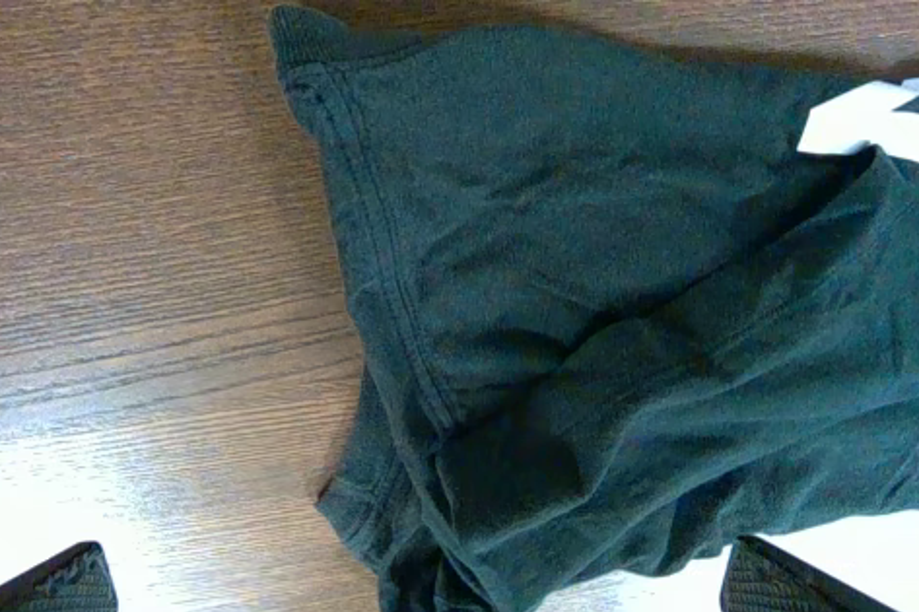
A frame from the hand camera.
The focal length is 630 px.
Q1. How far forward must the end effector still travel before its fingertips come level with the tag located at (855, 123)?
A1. Around 14.0 centimetres to go.

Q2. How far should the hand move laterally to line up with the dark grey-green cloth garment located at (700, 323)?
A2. That's 8.9 centimetres right.

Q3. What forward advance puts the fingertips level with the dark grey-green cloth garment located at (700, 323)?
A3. Close to 11.4 centimetres.

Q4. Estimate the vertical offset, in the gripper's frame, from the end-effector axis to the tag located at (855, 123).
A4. Go 5.0 centimetres up.

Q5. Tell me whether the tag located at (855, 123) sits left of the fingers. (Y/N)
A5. N

